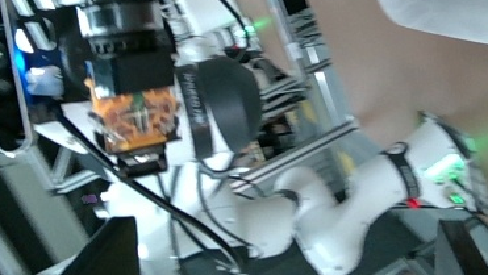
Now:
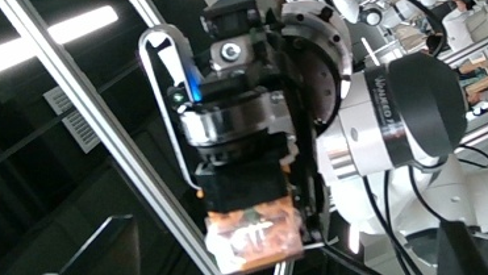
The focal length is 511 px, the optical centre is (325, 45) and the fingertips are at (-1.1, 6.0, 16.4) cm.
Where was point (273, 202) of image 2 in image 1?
[159, 90]
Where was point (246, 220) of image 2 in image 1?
[134, 105]
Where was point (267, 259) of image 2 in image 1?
[148, 141]
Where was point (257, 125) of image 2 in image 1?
[147, 25]
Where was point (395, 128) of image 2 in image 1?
[201, 118]
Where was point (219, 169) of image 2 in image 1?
[110, 56]
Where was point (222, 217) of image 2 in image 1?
[114, 100]
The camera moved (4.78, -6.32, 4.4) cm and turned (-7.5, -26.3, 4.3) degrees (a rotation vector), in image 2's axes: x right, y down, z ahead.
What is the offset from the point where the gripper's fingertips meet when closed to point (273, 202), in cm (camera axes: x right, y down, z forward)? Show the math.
Match in image 1: (159, 90)
Lens distortion: small
Corrected for the turn = (159, 90) rotated by (7.5, 26.3, -4.3) degrees = (401, 25)
Shift in y = 25 − 202 = -177 px
Pixels from centre = 25 − 45 = -20 px
Depth = (focal length × move down − pixels from centre × move ahead) ÷ shift = (511 × (-6.32) − (-20) × 4.4) ÷ (-177) = (-3229.52 − (-88)) ÷ (-177) = -3141.52 ÷ (-177) = 17.7 cm
Right of the camera = (x − centre x) × depth ÷ focal length = (273 − 325) × 17.7 ÷ 511 = -1.8 cm
Down from the camera = (y − centre y) × depth ÷ focal length = (202 − 45) × 17.7 ÷ 511 = 5.4 cm
From the fingertips = (right, down, depth) − fingertips = (-1.8, 5.4, 17.7) − (-1.1, 6.0, 16.4) = (-0.7, -0.6, 1.3) cm
If I closed now, would that point be between the fingertips? maybe
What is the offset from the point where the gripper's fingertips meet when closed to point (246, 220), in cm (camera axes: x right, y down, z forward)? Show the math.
Match in image 1: (134, 105)
Lens distortion: small
Corrected for the turn = (134, 105) rotated by (7.5, 26.3, -4.3) degrees = (380, 40)
Shift in y = 40 − 220 = -180 px
Pixels from centre = 40 − 45 = -5 px
Depth = (focal length × move down − pixels from centre × move ahead) ÷ shift = (511 × (-6.32) − (-5) × 4.4) ÷ (-180) = (-3229.52 − (-22)) ÷ (-180) = -3207.52 ÷ (-180) = 17.8 cm
Right of the camera = (x − centre x) × depth ÷ focal length = (246 − 325) × 17.8 ÷ 511 = -2.8 cm
Down from the camera = (y − centre y) × depth ÷ focal length = (220 − 45) × 17.8 ÷ 511 = 6.1 cm
From the fingertips = (right, down, depth) − fingertips = (-2.8, 6.1, 17.8) − (-1.1, 6.0, 16.4) = (-1.7, 0.1, 1.4) cm
If I closed now, would that point be between the fingertips? maybe
